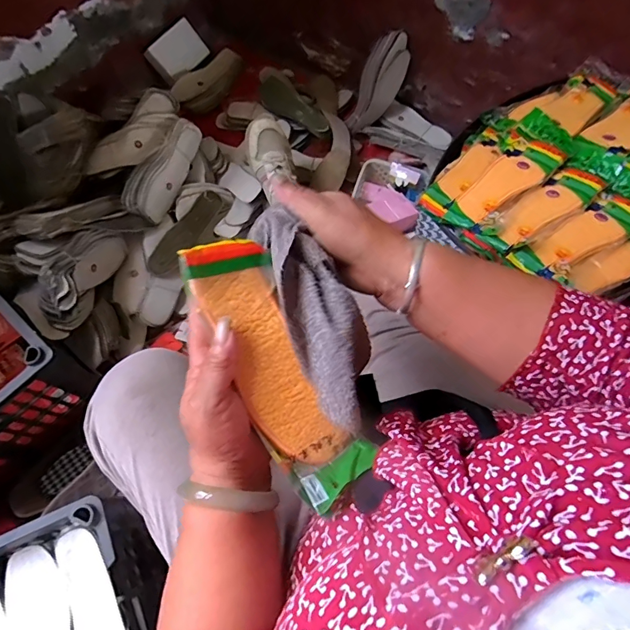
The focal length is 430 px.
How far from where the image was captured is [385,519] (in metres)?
0.252

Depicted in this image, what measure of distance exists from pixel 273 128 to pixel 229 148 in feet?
0.792

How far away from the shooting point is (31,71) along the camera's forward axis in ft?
2.996

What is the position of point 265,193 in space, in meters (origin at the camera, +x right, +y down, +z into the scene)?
(-0.106, -0.262, 0.921)

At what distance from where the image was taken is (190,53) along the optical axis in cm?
119.3

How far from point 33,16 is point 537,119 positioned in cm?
100.2

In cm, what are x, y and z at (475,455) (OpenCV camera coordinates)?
(9.9, 8.7, 26.4)

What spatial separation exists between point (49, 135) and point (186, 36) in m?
0.535

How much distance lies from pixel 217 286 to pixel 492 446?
208 millimetres

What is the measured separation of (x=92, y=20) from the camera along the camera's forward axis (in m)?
0.989

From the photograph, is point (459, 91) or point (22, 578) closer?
point (22, 578)

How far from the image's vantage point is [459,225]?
2.042ft

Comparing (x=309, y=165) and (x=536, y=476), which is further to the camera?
(x=309, y=165)

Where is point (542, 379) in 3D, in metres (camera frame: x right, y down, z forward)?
(0.171, 0.049, 0.321)

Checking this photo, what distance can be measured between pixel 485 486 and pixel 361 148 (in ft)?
3.381

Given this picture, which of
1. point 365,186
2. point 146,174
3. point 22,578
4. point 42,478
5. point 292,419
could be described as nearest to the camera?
point 292,419

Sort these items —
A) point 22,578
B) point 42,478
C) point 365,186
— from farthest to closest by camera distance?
point 365,186 → point 42,478 → point 22,578

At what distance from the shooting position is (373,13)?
1005 mm

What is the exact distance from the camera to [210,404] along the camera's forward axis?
0.920 feet

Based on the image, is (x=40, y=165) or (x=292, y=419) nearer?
(x=292, y=419)

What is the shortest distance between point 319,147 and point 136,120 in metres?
0.436

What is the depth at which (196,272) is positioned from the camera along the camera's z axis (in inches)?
11.66

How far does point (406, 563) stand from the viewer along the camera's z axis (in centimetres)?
21.7
